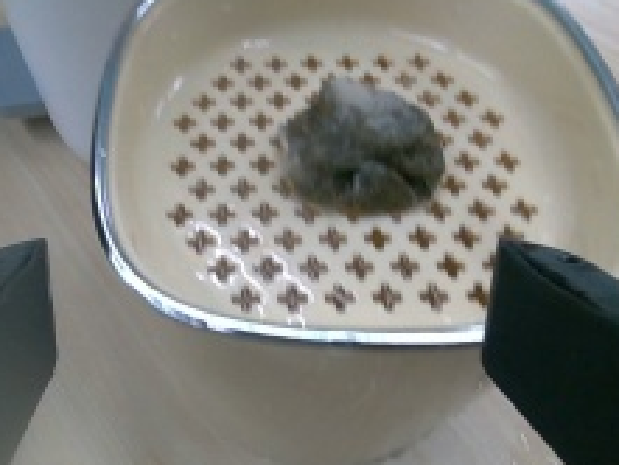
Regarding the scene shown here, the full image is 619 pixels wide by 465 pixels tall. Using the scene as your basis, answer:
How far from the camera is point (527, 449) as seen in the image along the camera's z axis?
0.253 metres

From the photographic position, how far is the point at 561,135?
197 mm

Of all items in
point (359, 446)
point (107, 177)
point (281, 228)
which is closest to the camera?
point (107, 177)

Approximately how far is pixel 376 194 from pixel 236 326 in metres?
0.069

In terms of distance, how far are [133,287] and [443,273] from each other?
0.087 m

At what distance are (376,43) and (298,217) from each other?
3.31 inches

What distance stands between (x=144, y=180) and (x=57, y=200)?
14.4cm

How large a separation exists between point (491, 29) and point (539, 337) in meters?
0.154

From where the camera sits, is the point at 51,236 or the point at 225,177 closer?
the point at 225,177

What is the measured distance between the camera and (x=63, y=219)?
29.5 cm

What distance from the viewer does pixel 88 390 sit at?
247mm

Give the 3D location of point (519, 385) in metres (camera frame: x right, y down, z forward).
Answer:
(0.031, 0.023, 0.096)

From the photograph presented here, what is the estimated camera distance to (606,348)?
80 mm

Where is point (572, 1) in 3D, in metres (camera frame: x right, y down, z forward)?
(0.171, -0.152, 0.431)

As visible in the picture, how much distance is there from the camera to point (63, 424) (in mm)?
238

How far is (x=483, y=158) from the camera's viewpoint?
0.202 m

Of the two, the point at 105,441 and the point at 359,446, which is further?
the point at 105,441

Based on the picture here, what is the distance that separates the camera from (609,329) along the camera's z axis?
0.259 ft

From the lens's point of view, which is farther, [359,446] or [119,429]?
[119,429]

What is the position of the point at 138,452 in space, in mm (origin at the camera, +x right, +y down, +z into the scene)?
(-68, 88, 235)

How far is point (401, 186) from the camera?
18.3cm

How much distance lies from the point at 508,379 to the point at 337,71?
0.147 metres

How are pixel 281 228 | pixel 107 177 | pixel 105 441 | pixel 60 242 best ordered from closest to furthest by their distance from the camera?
1. pixel 107 177
2. pixel 281 228
3. pixel 105 441
4. pixel 60 242
